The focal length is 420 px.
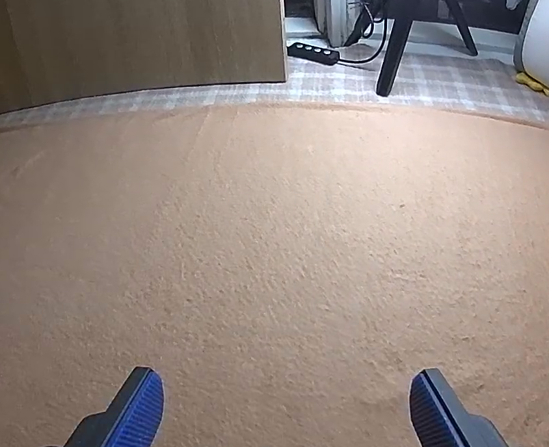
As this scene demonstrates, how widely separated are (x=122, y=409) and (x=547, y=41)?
0.546m

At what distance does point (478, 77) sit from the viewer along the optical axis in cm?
47.1

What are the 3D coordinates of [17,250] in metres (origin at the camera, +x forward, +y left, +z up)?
(0.352, 0.247, -0.020)

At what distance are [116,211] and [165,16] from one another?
0.254 m

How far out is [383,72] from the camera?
0.442m

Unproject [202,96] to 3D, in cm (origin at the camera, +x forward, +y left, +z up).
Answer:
(48.7, 8.7, 15.3)

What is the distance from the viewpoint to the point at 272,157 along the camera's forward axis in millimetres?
389

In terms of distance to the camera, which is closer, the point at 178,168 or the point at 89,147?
the point at 178,168

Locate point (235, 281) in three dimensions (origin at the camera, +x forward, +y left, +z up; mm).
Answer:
(300, 28, -42)

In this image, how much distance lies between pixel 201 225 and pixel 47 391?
0.586 ft

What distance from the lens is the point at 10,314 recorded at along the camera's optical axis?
0.992ft

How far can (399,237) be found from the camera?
0.311 m

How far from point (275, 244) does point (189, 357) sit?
0.352ft

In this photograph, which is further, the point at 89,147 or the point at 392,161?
the point at 89,147

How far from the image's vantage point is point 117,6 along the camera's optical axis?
0.450m

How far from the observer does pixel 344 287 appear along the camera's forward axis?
28.7 cm

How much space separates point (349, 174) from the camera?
363 millimetres

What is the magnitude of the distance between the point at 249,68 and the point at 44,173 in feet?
0.877

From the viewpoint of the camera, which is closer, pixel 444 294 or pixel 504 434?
pixel 504 434

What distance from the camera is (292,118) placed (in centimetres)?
42.8

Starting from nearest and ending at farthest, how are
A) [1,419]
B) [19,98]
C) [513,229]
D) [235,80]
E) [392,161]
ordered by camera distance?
[1,419] < [513,229] < [392,161] < [235,80] < [19,98]

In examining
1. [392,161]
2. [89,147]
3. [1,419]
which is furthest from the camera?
[89,147]

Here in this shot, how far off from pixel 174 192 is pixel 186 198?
0.017 meters
